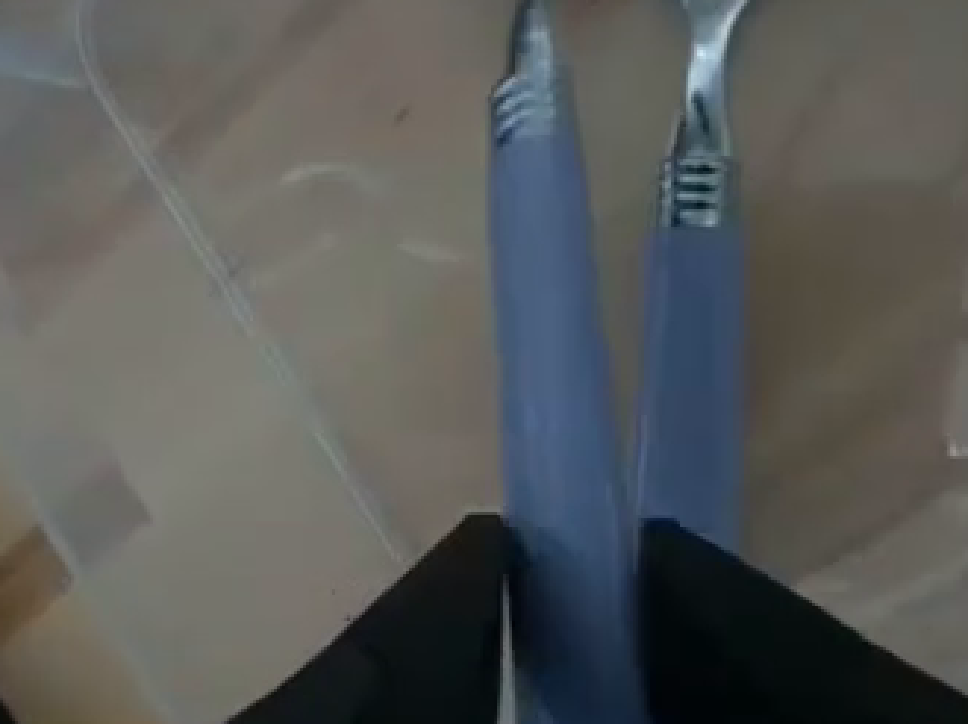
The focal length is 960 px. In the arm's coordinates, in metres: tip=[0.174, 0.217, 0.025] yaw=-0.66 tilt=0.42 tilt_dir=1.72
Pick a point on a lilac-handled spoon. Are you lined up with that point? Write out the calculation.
Lilac-handled spoon: pixel (707, 251)
Where the gripper would land: (585, 573)
Gap right in the image ~ 0.011 m
Gap up in the image ~ 0.039 m
Image right, in the arm's axes = (cos(yaw), sin(yaw)) = (cos(-0.66), sin(-0.66)) = (0.790, -0.613)
Image up, in the arm's axes = (-sin(yaw), cos(yaw)) = (0.613, 0.790)
Move = gap right * image right + gap up * image up = 0.011 * (0.790, -0.613) + 0.039 * (0.613, 0.790) = (0.033, 0.024) m
Target = tip + move = (0.174, 0.217) + (0.033, 0.024) = (0.207, 0.241) m
Length of the move = sqrt(0.033**2 + 0.024**2) = 0.041 m
Lined up (within 0.02 m)? 0.041 >= 0.02, so no
